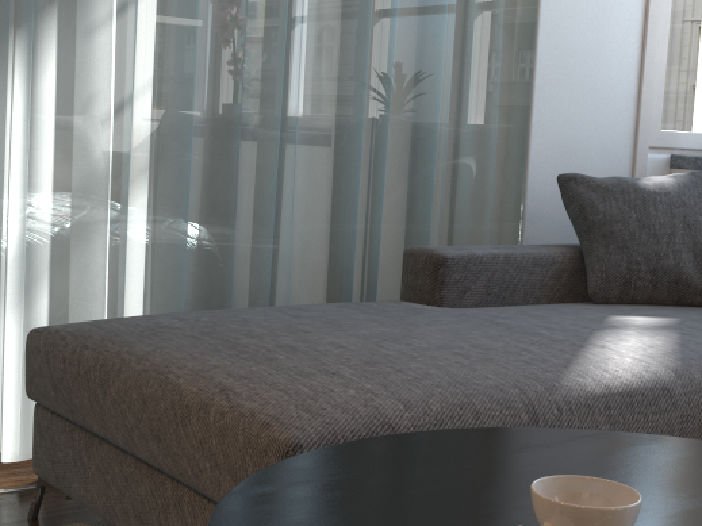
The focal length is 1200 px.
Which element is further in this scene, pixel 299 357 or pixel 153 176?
pixel 153 176

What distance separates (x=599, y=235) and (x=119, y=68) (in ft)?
4.09

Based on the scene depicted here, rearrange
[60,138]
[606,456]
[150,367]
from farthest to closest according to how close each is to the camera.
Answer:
[60,138] > [150,367] > [606,456]

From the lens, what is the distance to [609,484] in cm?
103

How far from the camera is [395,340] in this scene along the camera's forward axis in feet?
7.34

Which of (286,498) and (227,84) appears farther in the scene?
(227,84)

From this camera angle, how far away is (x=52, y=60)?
2.56m

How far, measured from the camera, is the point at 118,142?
2673mm

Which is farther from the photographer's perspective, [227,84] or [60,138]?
[227,84]

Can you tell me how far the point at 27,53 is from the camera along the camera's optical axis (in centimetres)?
252

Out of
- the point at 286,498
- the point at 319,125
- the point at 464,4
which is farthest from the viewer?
the point at 464,4

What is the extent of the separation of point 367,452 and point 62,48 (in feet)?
5.07

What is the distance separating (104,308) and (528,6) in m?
1.49

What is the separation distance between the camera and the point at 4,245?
2545 mm

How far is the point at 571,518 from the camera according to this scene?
956 mm

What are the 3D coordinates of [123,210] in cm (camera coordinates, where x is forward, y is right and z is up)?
(270, -51, 12)

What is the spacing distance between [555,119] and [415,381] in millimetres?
1746

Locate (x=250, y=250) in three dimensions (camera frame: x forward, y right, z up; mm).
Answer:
(2914, -244, 30)

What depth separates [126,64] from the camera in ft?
8.73

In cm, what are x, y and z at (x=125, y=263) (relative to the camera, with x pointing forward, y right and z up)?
(272, -51, 0)

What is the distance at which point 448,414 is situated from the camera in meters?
1.83

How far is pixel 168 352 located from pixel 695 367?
977 millimetres

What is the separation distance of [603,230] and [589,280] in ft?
0.47
